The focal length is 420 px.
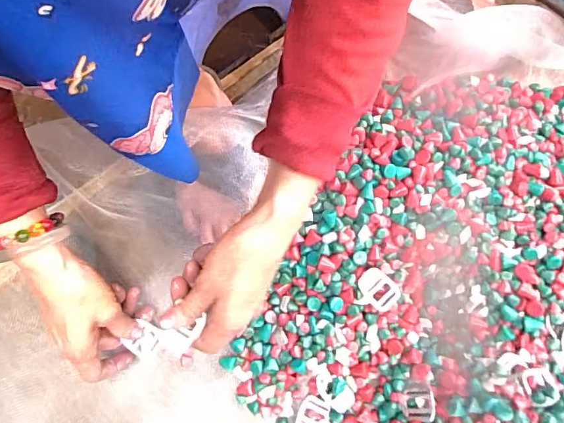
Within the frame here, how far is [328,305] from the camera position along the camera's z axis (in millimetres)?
405

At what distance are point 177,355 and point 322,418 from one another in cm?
15.4

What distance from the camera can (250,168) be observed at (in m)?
0.423

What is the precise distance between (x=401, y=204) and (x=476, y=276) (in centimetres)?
10.1

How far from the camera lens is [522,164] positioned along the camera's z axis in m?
0.430

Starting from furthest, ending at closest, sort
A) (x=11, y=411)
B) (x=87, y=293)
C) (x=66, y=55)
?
(x=11, y=411) → (x=87, y=293) → (x=66, y=55)

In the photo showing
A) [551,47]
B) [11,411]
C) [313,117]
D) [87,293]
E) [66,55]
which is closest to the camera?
[66,55]

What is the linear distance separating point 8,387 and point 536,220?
0.542 meters

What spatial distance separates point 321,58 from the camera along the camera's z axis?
0.270 metres

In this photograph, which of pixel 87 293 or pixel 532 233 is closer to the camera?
pixel 87 293

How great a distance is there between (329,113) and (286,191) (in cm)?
6.0

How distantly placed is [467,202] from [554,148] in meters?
0.122

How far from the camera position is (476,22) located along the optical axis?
441 millimetres

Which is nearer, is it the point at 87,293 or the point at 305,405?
the point at 87,293

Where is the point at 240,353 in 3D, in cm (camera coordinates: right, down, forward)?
(-4.1, 14.1, 41.8)

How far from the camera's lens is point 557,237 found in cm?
42.0

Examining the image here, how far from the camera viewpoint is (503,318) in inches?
15.49

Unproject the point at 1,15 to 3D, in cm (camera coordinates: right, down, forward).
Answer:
(-9.9, -6.9, 14.9)

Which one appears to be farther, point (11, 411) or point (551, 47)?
point (551, 47)

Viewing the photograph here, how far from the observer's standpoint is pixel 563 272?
40.1 cm

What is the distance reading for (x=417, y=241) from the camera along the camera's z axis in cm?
42.4

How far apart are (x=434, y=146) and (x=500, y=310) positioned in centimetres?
17.1

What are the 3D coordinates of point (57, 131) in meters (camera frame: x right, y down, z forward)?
(-0.209, -0.075, 0.393)
